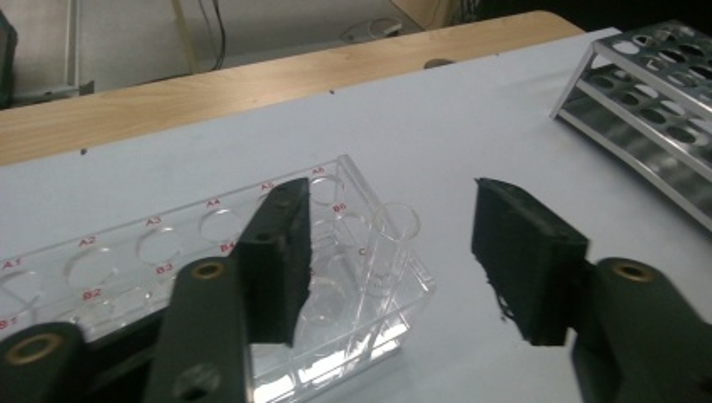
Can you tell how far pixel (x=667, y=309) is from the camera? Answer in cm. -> 6.0 centimetres.
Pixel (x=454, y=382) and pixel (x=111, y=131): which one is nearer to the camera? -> Closer: pixel (x=454, y=382)
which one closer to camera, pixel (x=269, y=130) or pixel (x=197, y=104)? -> Pixel (x=269, y=130) is nearer the lens.
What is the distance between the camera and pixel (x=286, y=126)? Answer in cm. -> It's roughly 29.6 centimetres from the lens.
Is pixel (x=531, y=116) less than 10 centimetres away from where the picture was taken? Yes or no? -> no
